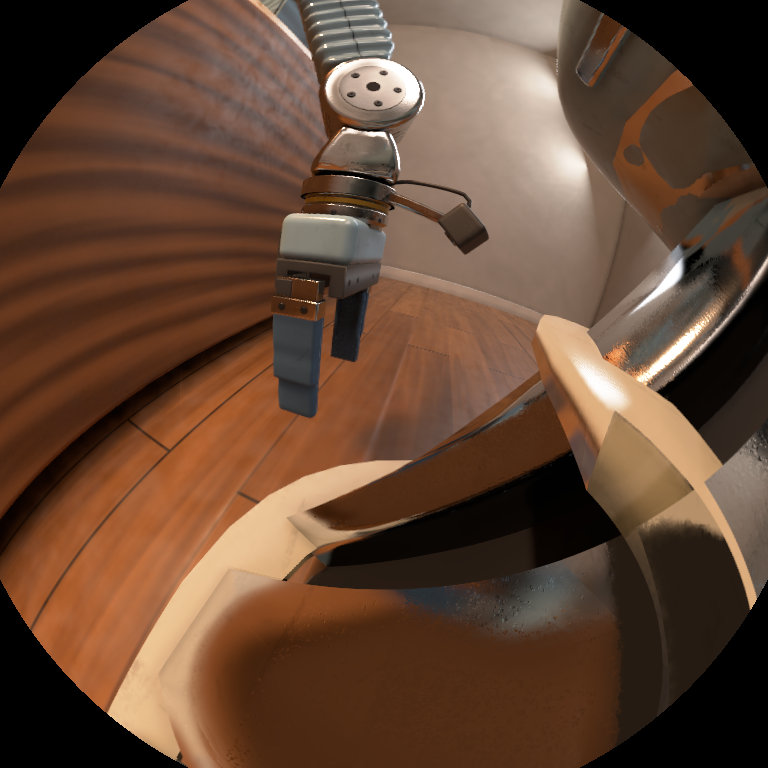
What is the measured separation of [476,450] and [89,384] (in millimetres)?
377

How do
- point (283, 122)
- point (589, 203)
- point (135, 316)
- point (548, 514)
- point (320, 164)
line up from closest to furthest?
1. point (548, 514)
2. point (320, 164)
3. point (135, 316)
4. point (283, 122)
5. point (589, 203)

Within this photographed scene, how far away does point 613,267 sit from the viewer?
4.786ft

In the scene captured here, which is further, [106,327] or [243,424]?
[243,424]

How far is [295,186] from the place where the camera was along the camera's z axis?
17.16 inches

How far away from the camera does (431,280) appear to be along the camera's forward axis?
189.7 centimetres

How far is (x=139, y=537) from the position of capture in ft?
0.47

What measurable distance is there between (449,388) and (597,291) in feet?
7.26

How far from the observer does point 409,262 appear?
1936mm

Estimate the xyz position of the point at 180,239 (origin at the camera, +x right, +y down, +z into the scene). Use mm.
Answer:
(-280, -199, 240)

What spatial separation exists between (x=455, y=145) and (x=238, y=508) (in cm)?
242.4

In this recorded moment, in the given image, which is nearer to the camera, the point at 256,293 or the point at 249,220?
the point at 249,220

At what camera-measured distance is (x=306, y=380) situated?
0.16 m

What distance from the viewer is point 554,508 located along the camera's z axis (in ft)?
0.11

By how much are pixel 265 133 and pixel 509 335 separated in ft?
4.01

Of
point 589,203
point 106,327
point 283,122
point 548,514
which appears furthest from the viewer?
point 589,203

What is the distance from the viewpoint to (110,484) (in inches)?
6.62

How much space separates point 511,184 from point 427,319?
1601mm

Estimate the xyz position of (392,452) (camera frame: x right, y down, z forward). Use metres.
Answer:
(0.012, 0.094, 0.349)

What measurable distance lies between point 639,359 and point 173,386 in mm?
519

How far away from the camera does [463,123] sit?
125.1cm

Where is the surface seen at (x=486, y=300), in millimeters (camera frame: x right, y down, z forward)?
(811, -661, 1875)

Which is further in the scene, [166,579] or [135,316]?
[135,316]
